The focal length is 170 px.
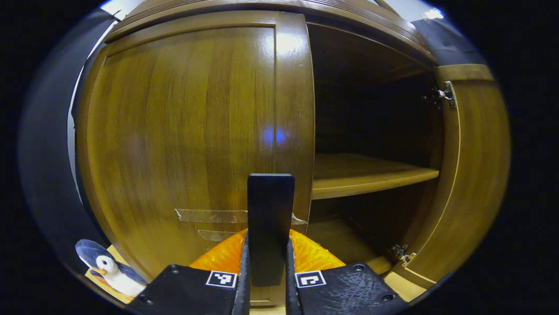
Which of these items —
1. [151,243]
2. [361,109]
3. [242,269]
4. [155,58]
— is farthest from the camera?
[361,109]

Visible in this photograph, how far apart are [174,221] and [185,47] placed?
0.608 ft

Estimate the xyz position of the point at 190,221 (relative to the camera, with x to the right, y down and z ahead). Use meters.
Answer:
(-0.083, 0.069, 0.129)

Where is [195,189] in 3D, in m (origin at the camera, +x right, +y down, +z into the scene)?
(-0.071, 0.031, 0.126)

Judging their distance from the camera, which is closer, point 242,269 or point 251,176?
point 242,269

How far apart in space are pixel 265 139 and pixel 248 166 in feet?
0.091

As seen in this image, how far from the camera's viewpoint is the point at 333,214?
52.8cm

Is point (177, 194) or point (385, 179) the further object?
point (385, 179)

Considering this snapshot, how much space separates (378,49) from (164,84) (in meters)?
0.273

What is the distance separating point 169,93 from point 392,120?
0.397 m

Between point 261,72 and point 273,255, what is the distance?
163 millimetres

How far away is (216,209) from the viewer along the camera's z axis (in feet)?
0.433

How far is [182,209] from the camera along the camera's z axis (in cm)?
12.6

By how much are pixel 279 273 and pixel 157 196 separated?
0.441 ft

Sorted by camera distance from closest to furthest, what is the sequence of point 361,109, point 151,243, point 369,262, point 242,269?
point 242,269
point 151,243
point 369,262
point 361,109

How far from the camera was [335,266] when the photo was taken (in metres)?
0.072

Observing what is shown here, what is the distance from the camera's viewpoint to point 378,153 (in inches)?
14.02

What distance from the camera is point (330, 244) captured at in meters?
0.380

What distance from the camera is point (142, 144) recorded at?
10.9 cm

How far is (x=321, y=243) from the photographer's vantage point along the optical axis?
15.42 inches

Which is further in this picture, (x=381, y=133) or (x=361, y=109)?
(x=361, y=109)

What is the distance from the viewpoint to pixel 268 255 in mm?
107

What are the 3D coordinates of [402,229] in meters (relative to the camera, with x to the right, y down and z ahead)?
(0.264, 0.171, 0.250)
